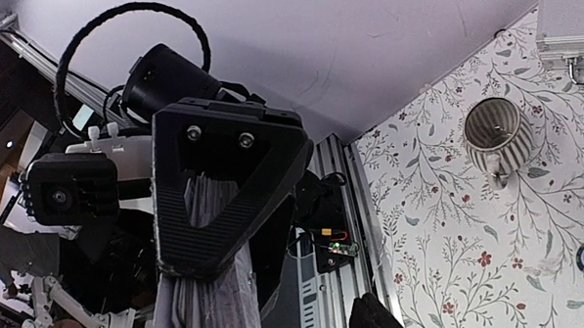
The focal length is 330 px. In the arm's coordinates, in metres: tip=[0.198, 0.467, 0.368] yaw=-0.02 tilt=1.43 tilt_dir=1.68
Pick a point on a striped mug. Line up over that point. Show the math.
Striped mug: at (498, 131)
Going straight down, the gripper lands at: (276, 310)
Gap right in the picture ≈ 0.140 m
Gap up in the picture ≈ 0.272 m
Picture right, in the arm's axes = (cos(yaw), sin(yaw)) = (cos(-0.02), sin(-0.02)) = (1.000, -0.020)
Picture up, in the arm's axes = (-sin(yaw), cos(yaw)) = (0.020, 1.000)
Move = gap right × picture right + gap up × picture up = 0.140 × (1.000, -0.020) + 0.272 × (0.020, 1.000) = (0.145, 0.269) m
Target = tip + move = (0.198, 0.467) + (0.145, 0.269) = (0.343, 0.736) m
Length of the move = √(0.145² + 0.269²) = 0.306 m
Lined up before moving (within 0.02 m)? 0.306 ≥ 0.02, so no
